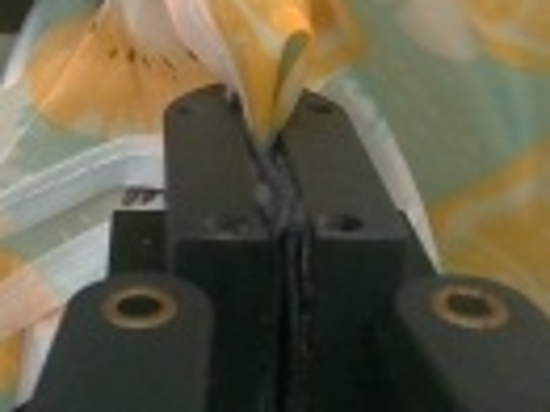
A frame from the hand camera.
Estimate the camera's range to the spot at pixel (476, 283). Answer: around 0.077 metres
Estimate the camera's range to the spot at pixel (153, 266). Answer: around 0.087 metres
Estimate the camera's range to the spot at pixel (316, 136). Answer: around 0.098 metres
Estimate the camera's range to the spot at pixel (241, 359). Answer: around 0.082 metres
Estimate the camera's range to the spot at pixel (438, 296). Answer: around 0.075 metres
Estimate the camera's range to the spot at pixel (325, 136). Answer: around 0.098 metres
